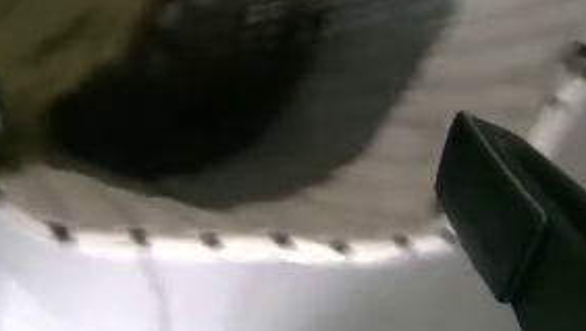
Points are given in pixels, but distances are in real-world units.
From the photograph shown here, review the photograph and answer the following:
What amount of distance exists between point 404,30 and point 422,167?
0.643 feet

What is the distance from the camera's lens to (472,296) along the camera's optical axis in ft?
3.618

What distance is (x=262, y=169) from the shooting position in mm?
588

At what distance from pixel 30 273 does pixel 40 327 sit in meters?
0.062

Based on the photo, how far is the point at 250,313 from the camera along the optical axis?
864 millimetres

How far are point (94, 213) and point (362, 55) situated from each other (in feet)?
1.281

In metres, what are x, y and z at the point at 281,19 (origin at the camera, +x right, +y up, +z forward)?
(-0.015, 0.159, 0.750)

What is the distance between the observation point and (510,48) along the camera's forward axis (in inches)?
19.93

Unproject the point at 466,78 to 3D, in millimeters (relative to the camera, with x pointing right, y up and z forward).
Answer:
(119, 63, 519)

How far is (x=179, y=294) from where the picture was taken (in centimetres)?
80.1

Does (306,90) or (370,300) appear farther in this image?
(370,300)

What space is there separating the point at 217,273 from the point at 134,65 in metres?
0.274

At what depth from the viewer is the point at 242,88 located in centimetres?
74.0

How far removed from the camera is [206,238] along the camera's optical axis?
30.8 cm

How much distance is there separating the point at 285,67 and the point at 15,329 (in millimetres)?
403

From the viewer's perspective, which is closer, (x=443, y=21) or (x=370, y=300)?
(x=443, y=21)

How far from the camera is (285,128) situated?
25.26 inches

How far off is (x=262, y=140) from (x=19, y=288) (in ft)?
1.002

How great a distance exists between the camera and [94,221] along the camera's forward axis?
11.45 inches

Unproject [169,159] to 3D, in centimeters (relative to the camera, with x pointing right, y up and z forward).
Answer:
(-12.4, 0.6, 66.4)

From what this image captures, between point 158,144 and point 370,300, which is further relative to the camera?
point 370,300
